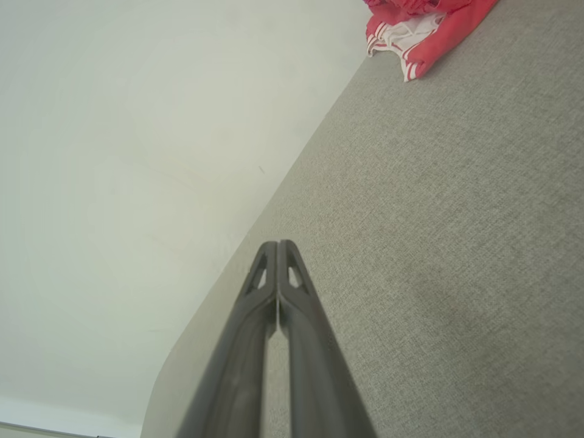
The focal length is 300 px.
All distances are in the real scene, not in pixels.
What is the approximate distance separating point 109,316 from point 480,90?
0.91 m

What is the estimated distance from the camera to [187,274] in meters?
0.73

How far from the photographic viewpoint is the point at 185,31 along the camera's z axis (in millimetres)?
515

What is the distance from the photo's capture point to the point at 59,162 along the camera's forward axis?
591 millimetres

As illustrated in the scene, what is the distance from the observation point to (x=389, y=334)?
0.18 meters

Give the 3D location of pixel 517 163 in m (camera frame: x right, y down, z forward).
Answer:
(0.125, -0.031, 0.166)

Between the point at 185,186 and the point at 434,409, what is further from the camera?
the point at 185,186

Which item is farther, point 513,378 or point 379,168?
point 379,168

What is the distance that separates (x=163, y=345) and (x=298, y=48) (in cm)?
82.1

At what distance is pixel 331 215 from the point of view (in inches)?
12.12

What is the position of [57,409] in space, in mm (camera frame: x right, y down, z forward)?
(-811, 657, 946)

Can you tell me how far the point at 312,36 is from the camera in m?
0.54

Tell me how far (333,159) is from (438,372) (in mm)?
270

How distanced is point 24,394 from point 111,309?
0.54m

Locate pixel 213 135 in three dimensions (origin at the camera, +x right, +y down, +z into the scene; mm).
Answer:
(-153, -161, 592)

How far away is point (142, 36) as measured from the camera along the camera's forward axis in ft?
1.69

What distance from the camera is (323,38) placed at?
1.766 feet

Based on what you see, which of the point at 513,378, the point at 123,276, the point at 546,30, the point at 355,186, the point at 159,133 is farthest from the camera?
the point at 123,276

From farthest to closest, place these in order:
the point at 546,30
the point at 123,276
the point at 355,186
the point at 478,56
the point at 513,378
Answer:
1. the point at 123,276
2. the point at 355,186
3. the point at 478,56
4. the point at 546,30
5. the point at 513,378

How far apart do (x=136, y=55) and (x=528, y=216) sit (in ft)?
1.99

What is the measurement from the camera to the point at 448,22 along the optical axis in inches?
9.16

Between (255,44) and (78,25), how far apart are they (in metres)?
0.29
